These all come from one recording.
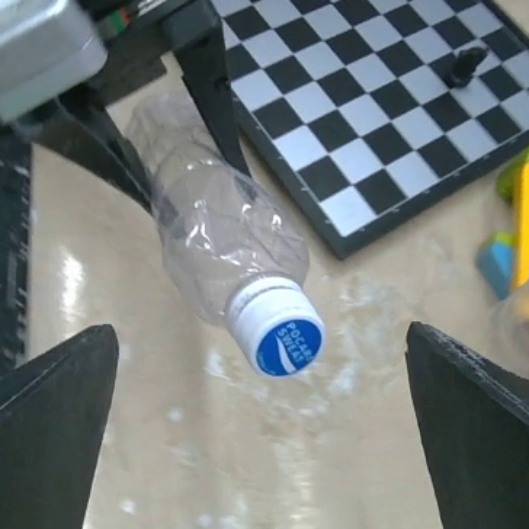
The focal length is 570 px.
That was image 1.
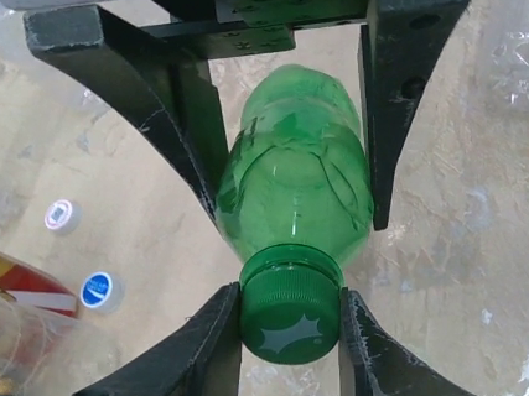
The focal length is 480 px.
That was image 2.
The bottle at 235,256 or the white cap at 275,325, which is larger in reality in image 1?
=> The bottle
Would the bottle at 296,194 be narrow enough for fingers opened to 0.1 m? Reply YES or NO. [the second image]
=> YES
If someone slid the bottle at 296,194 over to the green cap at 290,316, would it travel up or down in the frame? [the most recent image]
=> Down
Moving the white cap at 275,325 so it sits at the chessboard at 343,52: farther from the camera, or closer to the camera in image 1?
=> Farther
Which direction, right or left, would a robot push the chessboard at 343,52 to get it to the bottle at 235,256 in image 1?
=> Left
